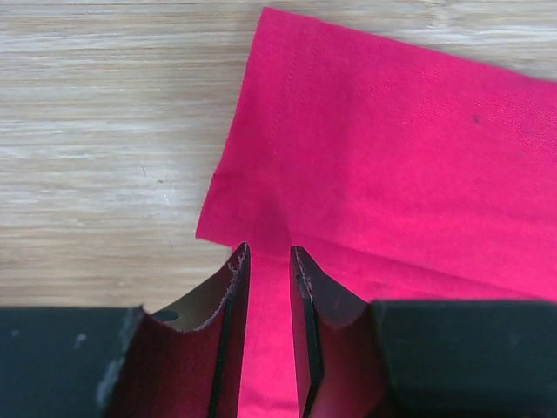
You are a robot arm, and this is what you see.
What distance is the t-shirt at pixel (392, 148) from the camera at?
~14.8 centimeters
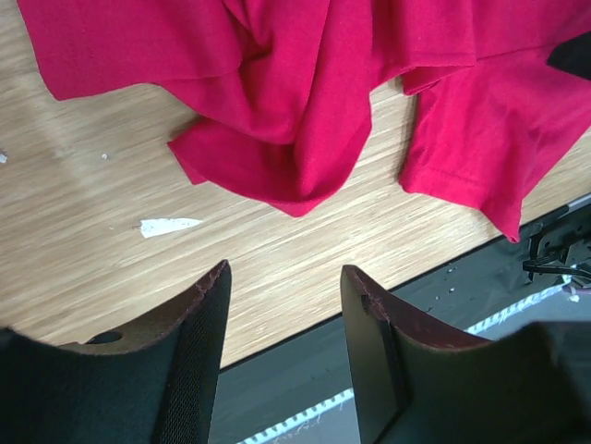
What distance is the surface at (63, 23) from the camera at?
~14.8 centimeters
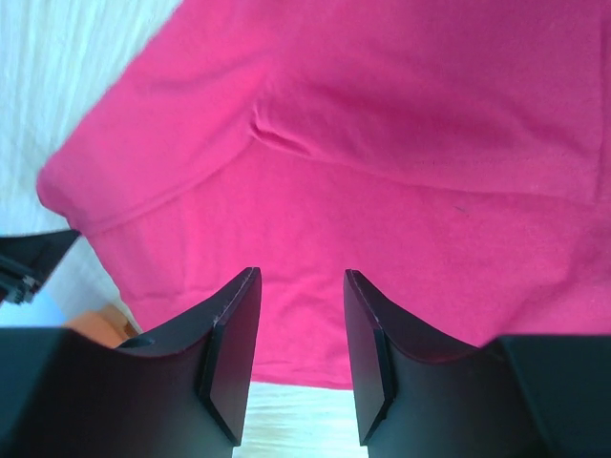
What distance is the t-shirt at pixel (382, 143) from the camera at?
~18.8 centimeters
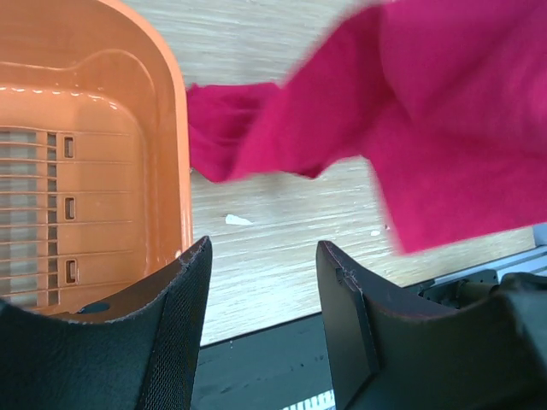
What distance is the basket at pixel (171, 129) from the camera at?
~25.6 centimeters
